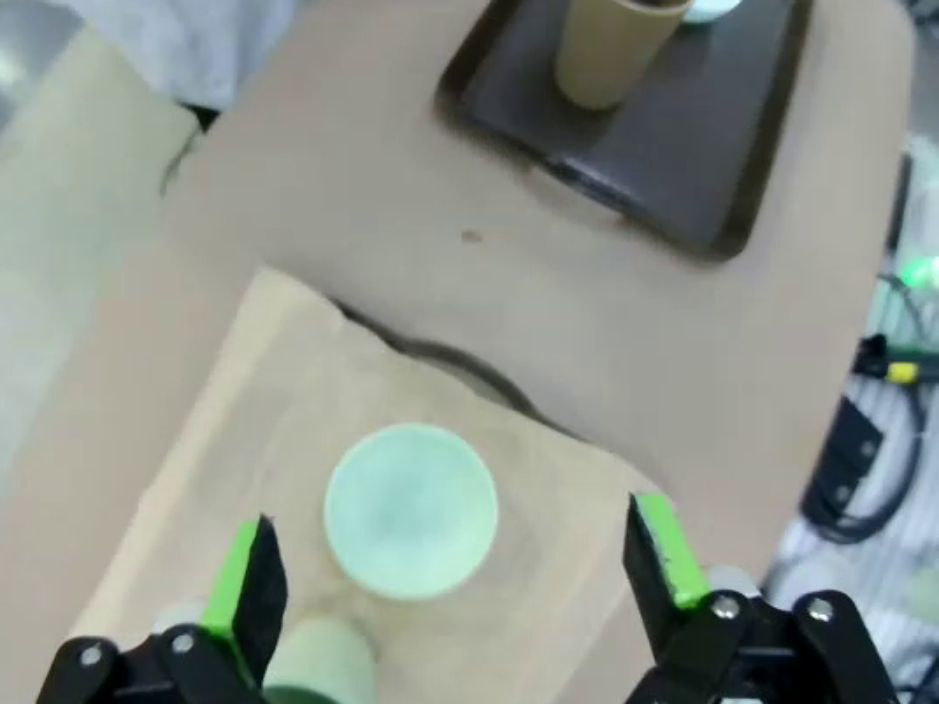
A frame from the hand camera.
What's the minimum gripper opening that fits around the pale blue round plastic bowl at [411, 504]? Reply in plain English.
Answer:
0.114 m, roughly.
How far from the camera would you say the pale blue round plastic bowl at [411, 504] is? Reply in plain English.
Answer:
Maybe 0.408 m.
